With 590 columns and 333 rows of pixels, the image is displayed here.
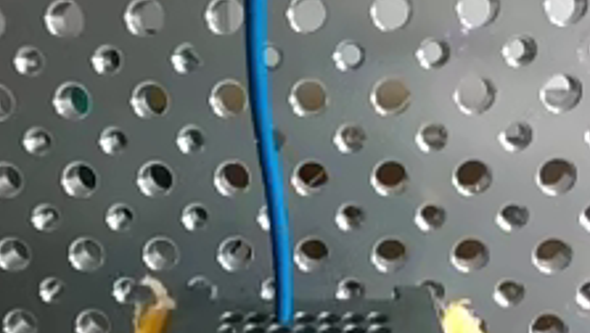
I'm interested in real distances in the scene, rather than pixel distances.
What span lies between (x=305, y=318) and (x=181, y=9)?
103 mm

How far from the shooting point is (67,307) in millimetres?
212

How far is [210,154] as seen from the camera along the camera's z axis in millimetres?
202

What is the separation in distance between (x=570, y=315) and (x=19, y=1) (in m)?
0.16

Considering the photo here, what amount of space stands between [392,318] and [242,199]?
91mm

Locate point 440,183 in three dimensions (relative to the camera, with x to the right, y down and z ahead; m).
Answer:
(0.036, 0.004, 0.199)

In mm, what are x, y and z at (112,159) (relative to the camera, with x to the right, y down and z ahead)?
(-47, -2, 205)

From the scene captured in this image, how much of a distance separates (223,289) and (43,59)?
7.4cm

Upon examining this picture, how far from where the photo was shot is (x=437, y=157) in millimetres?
198

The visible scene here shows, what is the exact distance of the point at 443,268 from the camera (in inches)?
7.96

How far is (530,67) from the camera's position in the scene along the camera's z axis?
193 mm

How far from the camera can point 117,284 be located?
21.1cm

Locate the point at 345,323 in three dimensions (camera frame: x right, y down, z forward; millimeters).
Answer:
(7, 23, 117)

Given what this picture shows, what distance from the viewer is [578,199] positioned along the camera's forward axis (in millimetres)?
197

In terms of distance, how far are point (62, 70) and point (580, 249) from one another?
13.7 cm

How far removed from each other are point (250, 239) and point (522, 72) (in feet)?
0.26

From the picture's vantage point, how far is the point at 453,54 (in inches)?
7.62

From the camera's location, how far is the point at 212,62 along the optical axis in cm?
19.9
